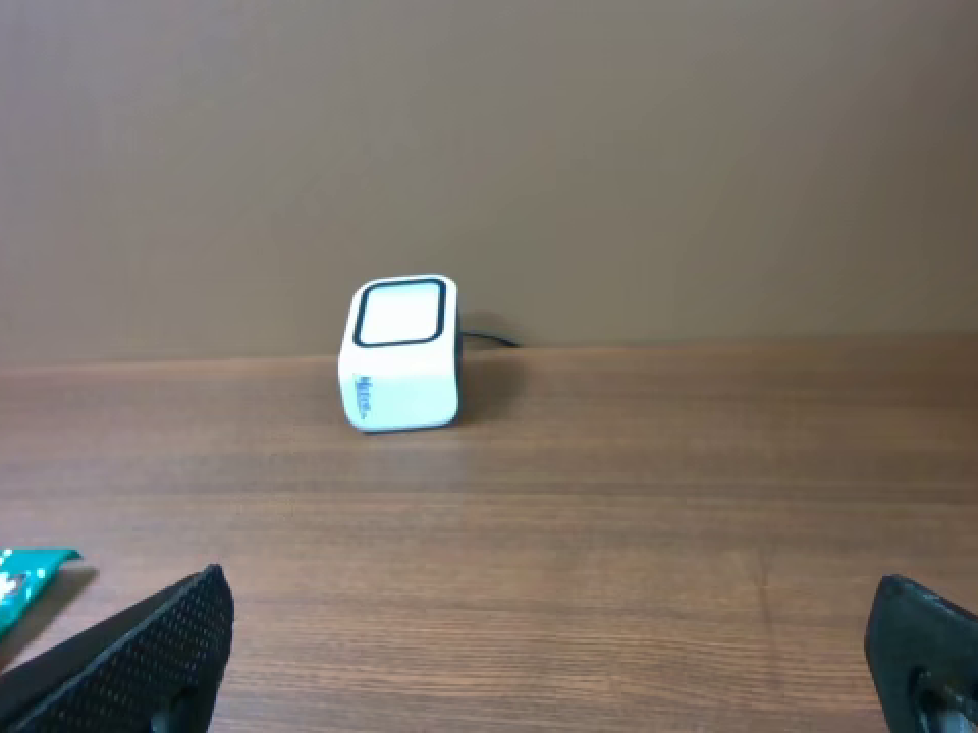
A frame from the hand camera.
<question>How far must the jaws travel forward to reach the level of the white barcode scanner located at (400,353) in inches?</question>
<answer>~15 inches.</answer>
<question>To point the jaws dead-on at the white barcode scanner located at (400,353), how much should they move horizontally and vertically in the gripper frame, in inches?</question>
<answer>Left: 5 inches, then down: 5 inches.</answer>
